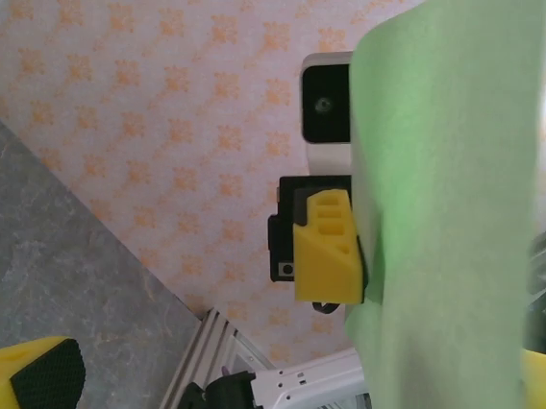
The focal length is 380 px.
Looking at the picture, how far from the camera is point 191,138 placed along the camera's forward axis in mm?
727

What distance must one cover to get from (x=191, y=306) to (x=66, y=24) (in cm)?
61.3

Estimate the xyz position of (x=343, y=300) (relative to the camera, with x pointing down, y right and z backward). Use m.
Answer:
(0.035, 0.026, -0.138)

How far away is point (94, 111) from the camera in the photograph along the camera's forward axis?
0.73m

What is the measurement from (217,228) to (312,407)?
397mm

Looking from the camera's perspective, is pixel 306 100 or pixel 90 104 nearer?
pixel 306 100

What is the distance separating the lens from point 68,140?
0.75 m

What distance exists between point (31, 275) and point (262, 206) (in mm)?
411

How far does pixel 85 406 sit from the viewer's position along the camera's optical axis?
1.499ft

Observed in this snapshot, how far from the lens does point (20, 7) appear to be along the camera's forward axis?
68.2cm

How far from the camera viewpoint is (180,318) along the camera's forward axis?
71.6 cm

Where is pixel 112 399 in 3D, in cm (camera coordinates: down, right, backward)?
(26.4, -21.6, -49.3)

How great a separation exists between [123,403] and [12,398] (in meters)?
0.52

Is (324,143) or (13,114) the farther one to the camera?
(13,114)

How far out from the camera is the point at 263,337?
0.84 meters

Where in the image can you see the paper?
(447, 223)

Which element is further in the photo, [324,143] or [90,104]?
[90,104]

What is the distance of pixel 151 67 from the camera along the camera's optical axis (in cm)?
69.5
